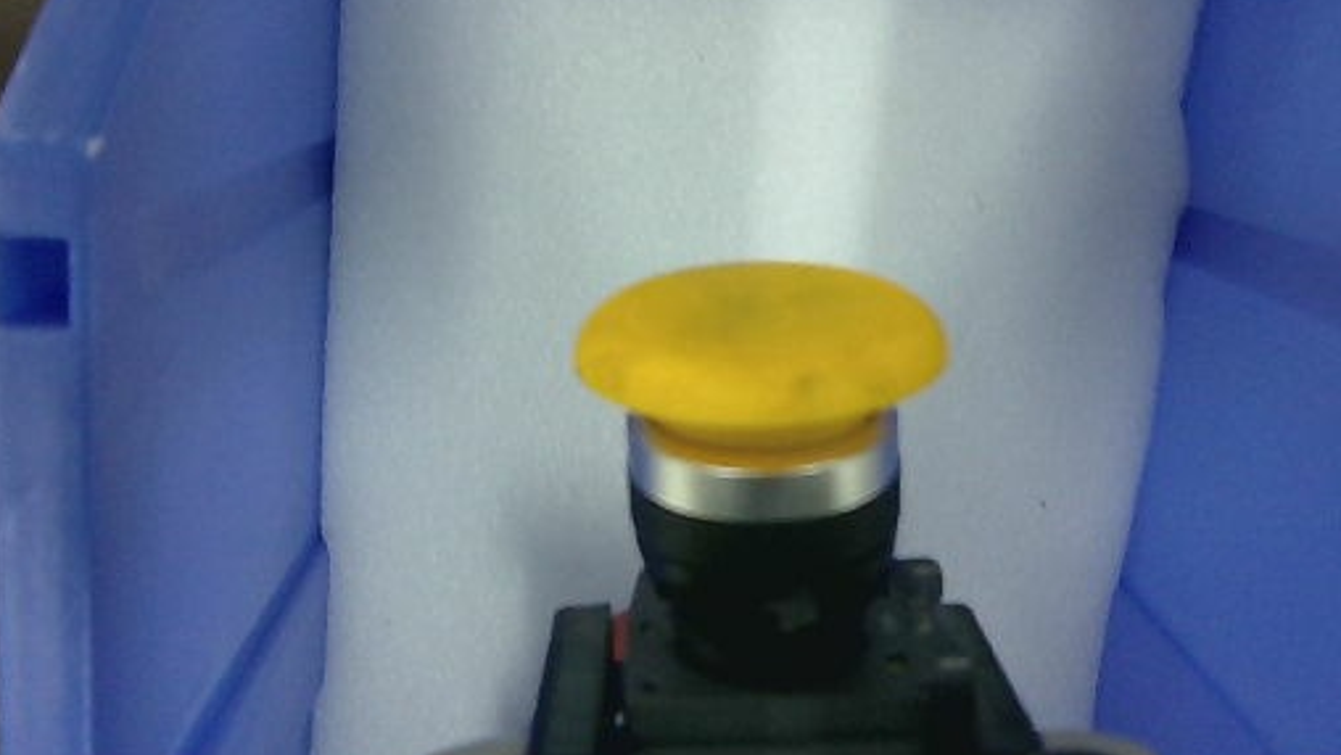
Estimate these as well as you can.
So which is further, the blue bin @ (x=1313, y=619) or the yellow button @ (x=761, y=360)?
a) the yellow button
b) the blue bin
b)
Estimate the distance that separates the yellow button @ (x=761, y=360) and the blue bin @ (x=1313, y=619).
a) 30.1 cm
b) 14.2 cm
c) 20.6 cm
b)
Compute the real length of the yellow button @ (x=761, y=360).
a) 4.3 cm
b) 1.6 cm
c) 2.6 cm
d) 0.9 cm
a)
